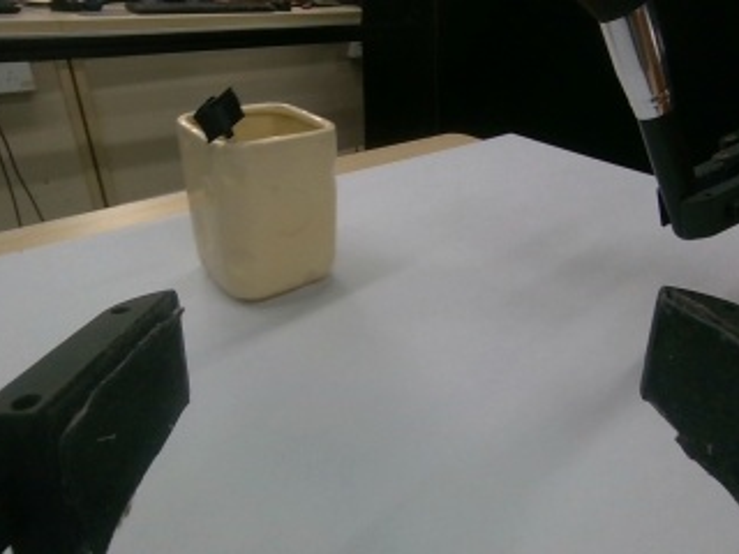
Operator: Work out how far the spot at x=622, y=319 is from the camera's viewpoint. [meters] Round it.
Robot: Close to 0.33 m.
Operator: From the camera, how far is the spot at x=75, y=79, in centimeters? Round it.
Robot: 125 cm, roughly.
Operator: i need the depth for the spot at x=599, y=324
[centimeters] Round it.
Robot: Roughly 33 cm.
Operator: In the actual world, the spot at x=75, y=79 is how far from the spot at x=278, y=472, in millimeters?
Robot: They're about 1384 mm apart.
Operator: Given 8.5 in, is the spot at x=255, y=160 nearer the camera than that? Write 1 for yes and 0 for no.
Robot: 0
